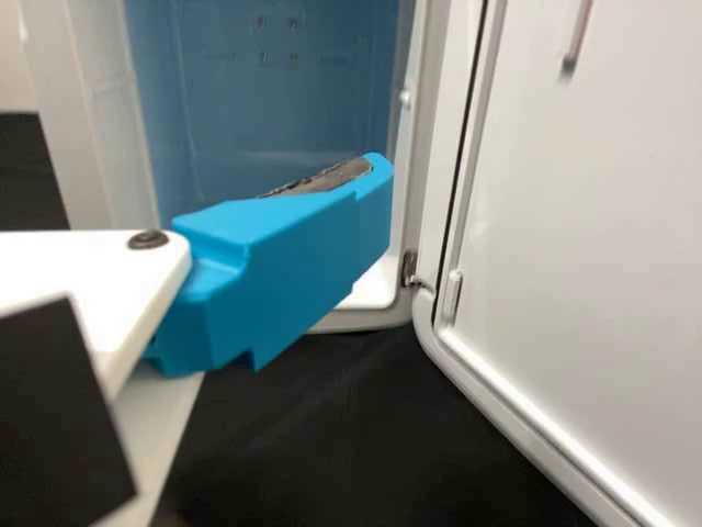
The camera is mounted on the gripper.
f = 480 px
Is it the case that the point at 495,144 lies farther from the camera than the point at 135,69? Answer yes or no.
no
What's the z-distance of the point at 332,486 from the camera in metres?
0.280
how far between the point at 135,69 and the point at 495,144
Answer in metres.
0.278
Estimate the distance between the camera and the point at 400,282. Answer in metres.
0.385
